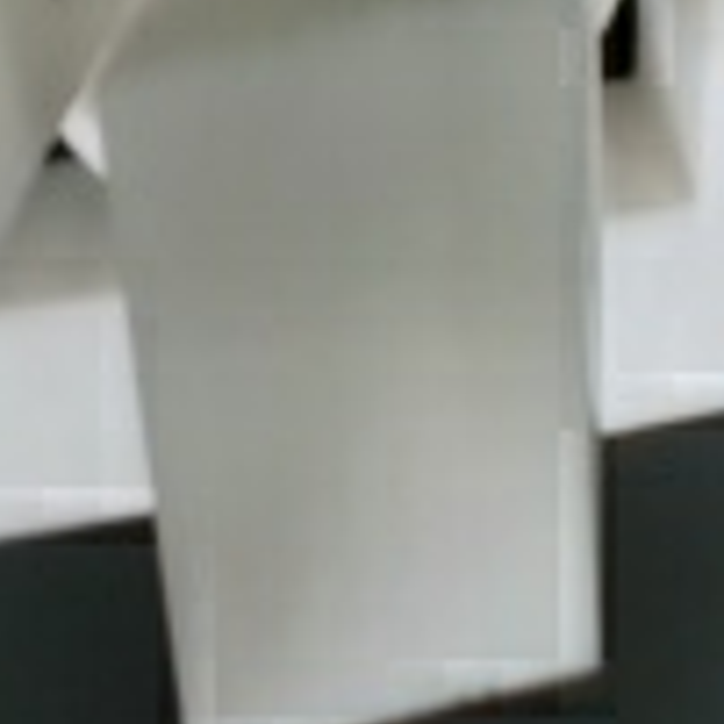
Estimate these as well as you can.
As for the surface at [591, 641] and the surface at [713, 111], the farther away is the surface at [713, 111].
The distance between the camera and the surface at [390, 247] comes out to 8.6cm.
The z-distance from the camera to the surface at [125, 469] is 16.3cm.
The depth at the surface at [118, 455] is 16.2cm.
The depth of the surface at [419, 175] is 8.5cm.
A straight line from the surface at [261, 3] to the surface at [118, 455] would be 8.3cm long.
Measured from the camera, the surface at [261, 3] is 8.7cm away.
